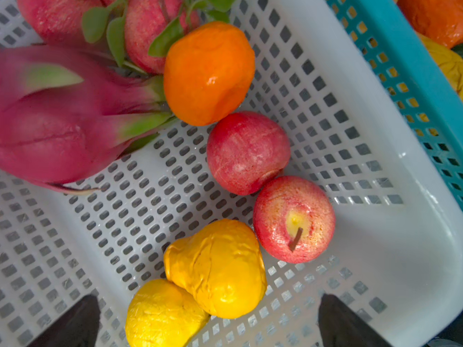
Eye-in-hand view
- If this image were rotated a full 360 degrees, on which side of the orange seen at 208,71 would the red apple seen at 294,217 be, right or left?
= right
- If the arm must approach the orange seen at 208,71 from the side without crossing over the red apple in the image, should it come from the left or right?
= left
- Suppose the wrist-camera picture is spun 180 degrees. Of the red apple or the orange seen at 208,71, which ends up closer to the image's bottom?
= the orange
